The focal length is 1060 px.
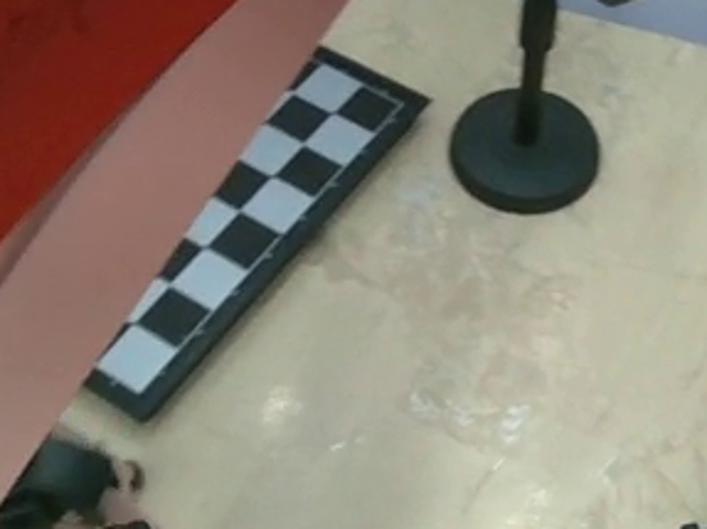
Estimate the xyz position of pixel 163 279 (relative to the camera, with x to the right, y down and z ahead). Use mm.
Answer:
(-121, 11, 706)

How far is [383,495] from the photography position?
631mm

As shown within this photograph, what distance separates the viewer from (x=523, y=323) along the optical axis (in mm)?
696

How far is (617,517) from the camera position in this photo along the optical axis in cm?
61.3

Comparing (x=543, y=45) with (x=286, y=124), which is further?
(x=286, y=124)

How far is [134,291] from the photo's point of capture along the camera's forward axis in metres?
0.208

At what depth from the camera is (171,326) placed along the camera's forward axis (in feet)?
2.250

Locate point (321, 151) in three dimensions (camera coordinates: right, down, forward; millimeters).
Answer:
(-20, -78, 765)

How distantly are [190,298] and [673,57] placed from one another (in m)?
0.423

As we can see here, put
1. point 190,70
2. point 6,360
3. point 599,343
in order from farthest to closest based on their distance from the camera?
point 599,343, point 190,70, point 6,360

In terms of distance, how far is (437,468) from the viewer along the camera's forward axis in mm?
639

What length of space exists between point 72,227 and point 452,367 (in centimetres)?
49.0

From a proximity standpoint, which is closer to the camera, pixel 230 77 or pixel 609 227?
pixel 230 77

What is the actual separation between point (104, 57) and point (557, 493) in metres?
0.478

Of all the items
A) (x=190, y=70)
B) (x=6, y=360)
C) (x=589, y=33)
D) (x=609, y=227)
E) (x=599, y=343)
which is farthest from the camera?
(x=589, y=33)

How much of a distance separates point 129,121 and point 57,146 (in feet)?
0.064

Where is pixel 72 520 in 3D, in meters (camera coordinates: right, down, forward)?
(-0.084, 0.078, 0.325)

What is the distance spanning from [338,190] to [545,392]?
202 millimetres

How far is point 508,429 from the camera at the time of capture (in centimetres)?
65.1

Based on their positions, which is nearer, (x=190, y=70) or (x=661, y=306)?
(x=190, y=70)

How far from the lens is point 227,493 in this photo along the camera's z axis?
639mm

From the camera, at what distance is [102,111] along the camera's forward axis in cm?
22.1

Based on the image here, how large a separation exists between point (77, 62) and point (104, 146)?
0.053 ft
